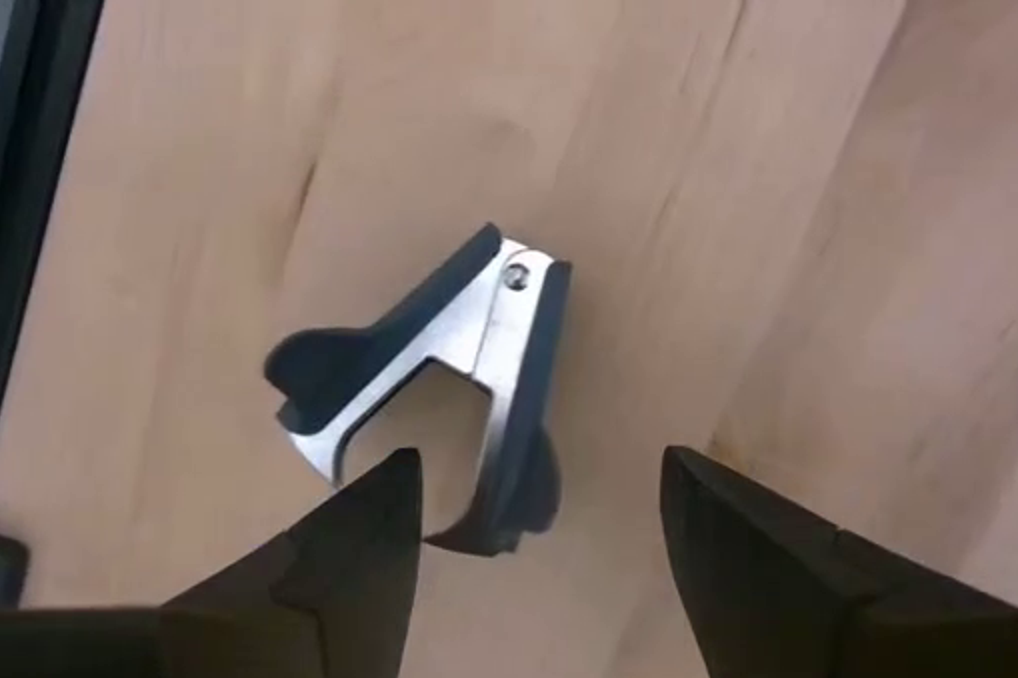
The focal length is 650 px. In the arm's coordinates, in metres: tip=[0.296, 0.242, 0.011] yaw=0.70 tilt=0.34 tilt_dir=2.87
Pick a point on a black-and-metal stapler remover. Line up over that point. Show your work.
Black-and-metal stapler remover: at (507, 345)
Going straight down, the gripper lands at: (553, 471)
Offset right in the image ≈ -0.008 m
Offset up in the image ≈ 0.021 m
Image right, in the arm's axes = (cos(yaw), sin(yaw)) = (cos(0.70), sin(0.70)) = (0.765, 0.644)
Image up, in the arm's axes = (-sin(yaw), cos(yaw)) = (-0.644, 0.765)
Move = offset right × image right + offset up × image up = -0.008 × (0.765, 0.644) + 0.021 × (-0.644, 0.765) = (-0.020, 0.011) m
Target = tip + move = (0.296, 0.242) + (-0.020, 0.011) = (0.276, 0.253) m
Distance to move = √((-0.020)² + 0.011²) = 0.023 m
Already lined up (within 0.02 m)? 0.023 ≥ 0.02, so no
